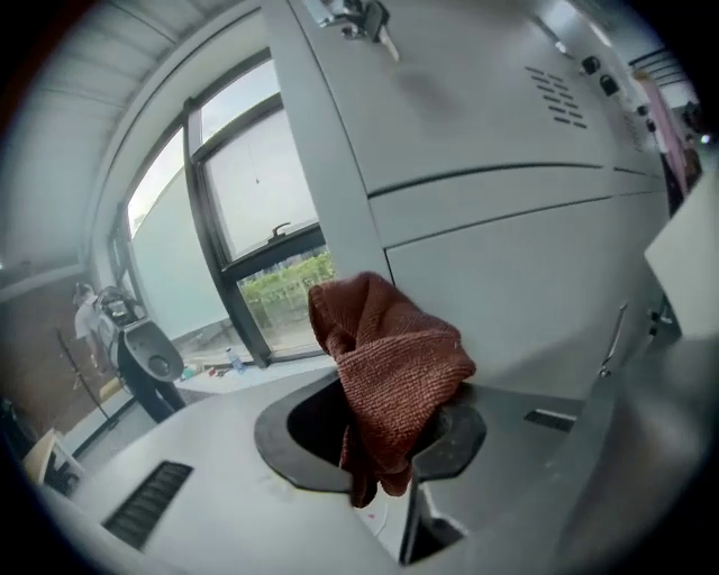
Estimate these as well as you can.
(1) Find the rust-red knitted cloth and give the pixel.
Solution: (391, 370)
